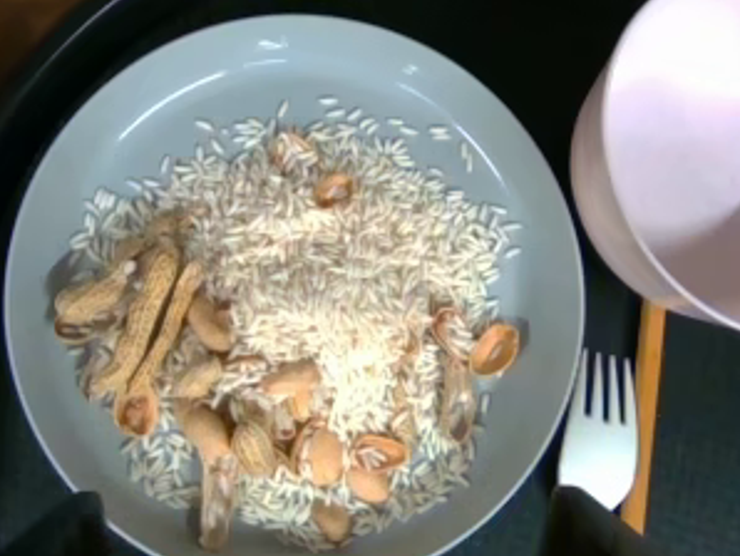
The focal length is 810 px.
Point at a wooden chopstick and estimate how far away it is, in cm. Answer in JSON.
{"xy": [649, 343], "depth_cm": 28.1}
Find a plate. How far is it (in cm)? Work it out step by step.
Pixel: (259, 68)
Edges: (90, 98), (497, 505)
Size in pixels = sqrt((497 - 90)^2 + (505 - 98)^2) = 576 px
Actual size ≈ 18.7 cm
Distance from the camera = focal length * actual size / size in pixels = 810 * 18.7 / 576 = 26.3 cm
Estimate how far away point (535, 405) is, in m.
0.268
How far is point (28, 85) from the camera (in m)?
0.267
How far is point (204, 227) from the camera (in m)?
0.268
